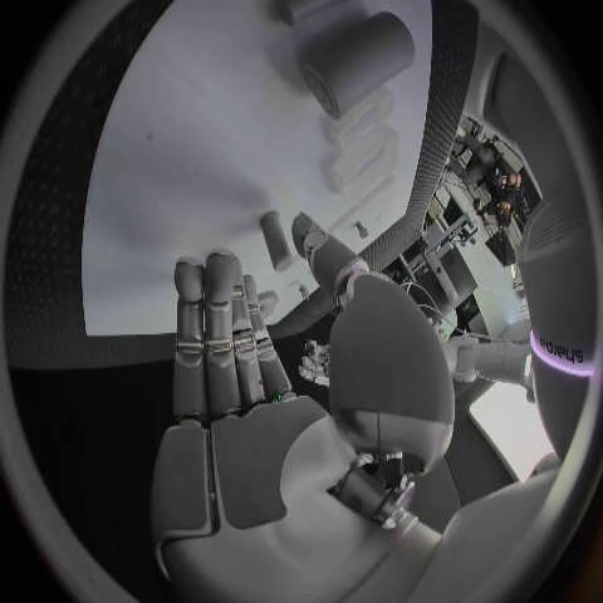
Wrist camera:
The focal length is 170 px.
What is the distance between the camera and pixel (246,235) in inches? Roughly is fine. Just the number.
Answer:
6
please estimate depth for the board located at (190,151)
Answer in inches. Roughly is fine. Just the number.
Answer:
3
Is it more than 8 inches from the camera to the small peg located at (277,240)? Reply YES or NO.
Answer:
NO
